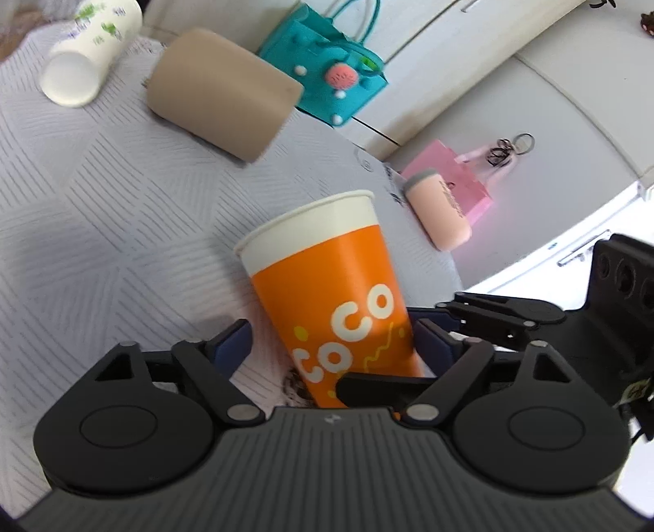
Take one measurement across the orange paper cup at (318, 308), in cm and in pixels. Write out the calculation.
Real size ≈ 6.4 cm
Endpoints: (274, 327), (395, 277)
Apparent size = sqrt((395 - 274)^2 + (327 - 277)^2) = 131 px
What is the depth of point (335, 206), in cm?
12.8
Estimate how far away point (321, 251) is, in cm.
12.7
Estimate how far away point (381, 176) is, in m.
0.407
